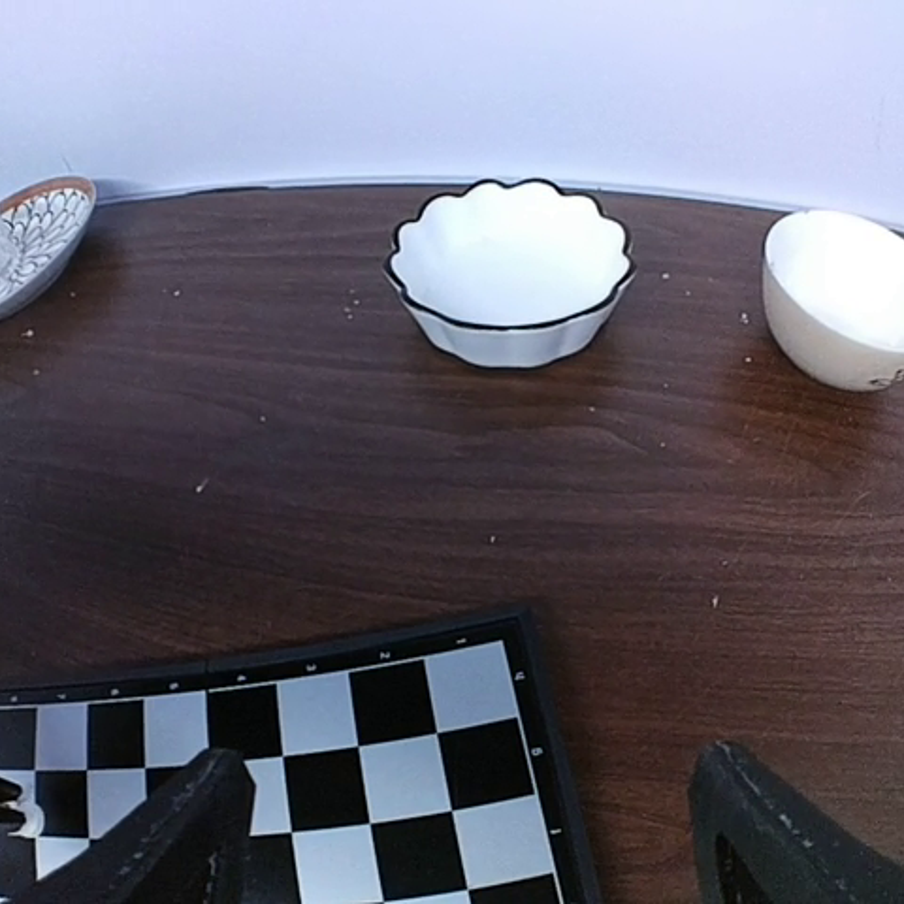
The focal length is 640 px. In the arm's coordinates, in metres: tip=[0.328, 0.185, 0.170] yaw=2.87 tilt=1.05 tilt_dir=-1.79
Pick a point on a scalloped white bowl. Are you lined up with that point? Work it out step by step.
Scalloped white bowl: pixel (509, 274)
Where the gripper would land if lowered vertically: (509, 827)
Offset right in the image: about 0.013 m
Offset up in the image: about 0.307 m
Image right, in the arm's axes = (cos(yaw), sin(yaw)) = (cos(2.87), sin(2.87)) = (-0.963, 0.268)
Image up, in the arm's axes = (-sin(yaw), cos(yaw)) = (-0.268, -0.963)
Move = offset right * image right + offset up * image up = 0.013 * (-0.963, 0.268) + 0.307 * (-0.268, -0.963) = (-0.095, -0.292) m
Target = tip + move = (0.328, 0.185) + (-0.095, -0.292) = (0.233, -0.107) m
Length of the move = sqrt((-0.095)^2 + (-0.292)^2) = 0.307 m
Lined up (within 0.02 m)? 0.307 >= 0.02, so no
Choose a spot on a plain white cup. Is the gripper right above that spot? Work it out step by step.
Plain white cup: pixel (859, 309)
Where the gripper would land if lowered vertically: (509, 827)
Offset right in the image: about 0.231 m
Offset up in the image: about 0.256 m
Image right, in the arm's axes = (cos(yaw), sin(yaw)) = (cos(2.87), sin(2.87)) = (-0.963, 0.268)
Image up, in the arm's axes = (-sin(yaw), cos(yaw)) = (-0.268, -0.963)
Move = offset right * image right + offset up * image up = 0.231 * (-0.963, 0.268) + 0.256 * (-0.268, -0.963) = (-0.291, -0.185) m
Target = tip + move = (0.328, 0.185) + (-0.291, -0.185) = (0.037, 0.000) m
Length of the move = sqrt((-0.291)^2 + (-0.185)^2) = 0.345 m
Lined up (within 0.02 m)? 0.345 >= 0.02, so no
